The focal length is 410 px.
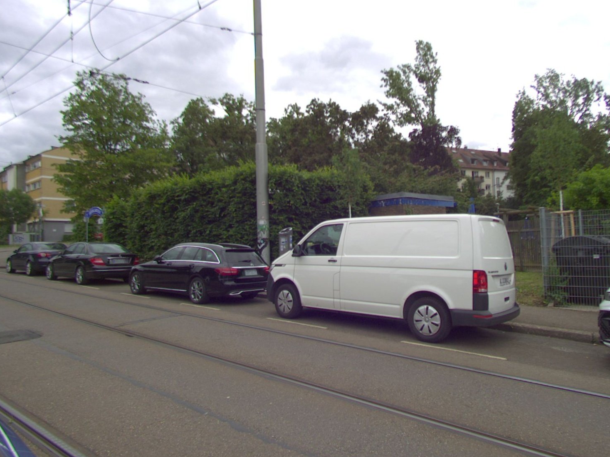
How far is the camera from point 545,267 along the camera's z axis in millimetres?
8631

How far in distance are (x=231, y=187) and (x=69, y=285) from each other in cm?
587

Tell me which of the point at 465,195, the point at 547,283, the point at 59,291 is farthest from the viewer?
the point at 465,195

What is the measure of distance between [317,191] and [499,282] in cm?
979

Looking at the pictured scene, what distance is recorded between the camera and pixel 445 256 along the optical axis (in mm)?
5978

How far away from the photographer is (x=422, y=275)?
6158 millimetres

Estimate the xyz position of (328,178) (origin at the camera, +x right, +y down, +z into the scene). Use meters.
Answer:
(0.91, -1.85, 15.71)

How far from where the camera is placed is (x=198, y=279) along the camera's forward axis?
1006 cm

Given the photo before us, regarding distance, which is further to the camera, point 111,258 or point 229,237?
point 229,237

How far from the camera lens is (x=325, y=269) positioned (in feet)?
24.3

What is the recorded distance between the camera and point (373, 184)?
17.0 metres

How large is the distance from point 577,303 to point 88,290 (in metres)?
12.0

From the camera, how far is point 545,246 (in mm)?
8618

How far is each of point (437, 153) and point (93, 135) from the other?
125 feet

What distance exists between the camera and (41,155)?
57352mm

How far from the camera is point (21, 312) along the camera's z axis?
8.27 meters

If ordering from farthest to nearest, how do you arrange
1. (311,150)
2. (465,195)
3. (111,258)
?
(311,150)
(465,195)
(111,258)

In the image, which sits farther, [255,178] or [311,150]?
[311,150]

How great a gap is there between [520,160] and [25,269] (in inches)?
2435

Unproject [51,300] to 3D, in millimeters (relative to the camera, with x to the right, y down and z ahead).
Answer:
(-5631, 1565, 9654)

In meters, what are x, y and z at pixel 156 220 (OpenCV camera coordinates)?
(-6.53, -0.34, 18.75)

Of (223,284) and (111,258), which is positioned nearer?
(223,284)

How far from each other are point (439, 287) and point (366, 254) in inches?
54.8
